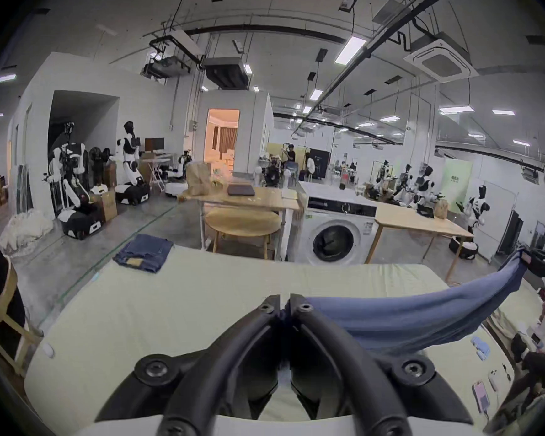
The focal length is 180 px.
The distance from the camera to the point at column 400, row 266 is 0.9 m.
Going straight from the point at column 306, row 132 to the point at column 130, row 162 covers 6.7 m.
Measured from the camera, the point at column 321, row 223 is 1.3 m away.
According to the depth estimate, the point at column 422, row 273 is 0.9 m from the camera.
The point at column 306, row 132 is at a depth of 7.1 m.
